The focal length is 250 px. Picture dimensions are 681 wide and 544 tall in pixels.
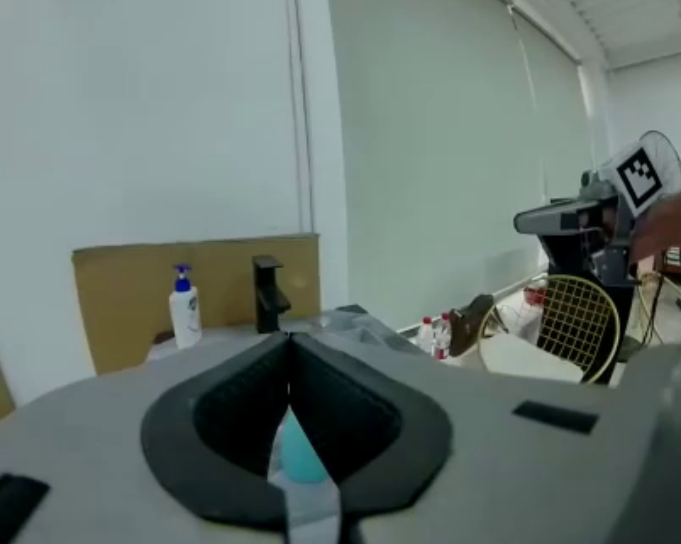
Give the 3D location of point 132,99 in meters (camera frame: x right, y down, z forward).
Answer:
(-0.486, -0.394, 0.384)

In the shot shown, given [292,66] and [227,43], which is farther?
[292,66]

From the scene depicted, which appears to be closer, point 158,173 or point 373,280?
point 158,173

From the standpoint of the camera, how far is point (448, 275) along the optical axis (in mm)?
1267

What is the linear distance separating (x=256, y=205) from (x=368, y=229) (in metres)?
0.500

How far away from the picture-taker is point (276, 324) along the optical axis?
1.878 ft

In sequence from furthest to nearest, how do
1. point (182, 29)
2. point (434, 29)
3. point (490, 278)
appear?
point (490, 278) → point (434, 29) → point (182, 29)

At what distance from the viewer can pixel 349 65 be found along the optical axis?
0.785 metres

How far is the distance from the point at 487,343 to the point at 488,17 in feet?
6.408

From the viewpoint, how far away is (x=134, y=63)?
35.4 centimetres

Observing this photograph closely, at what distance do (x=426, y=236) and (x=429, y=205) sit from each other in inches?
5.29

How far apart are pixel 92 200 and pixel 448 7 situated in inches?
73.79

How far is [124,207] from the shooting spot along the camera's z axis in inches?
17.72

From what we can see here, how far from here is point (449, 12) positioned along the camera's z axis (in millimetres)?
955

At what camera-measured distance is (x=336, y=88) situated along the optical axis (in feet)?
1.952

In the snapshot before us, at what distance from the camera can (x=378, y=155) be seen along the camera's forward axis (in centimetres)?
93.2

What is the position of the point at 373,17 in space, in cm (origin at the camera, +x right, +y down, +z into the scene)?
(20.6, -105.7, 77.2)
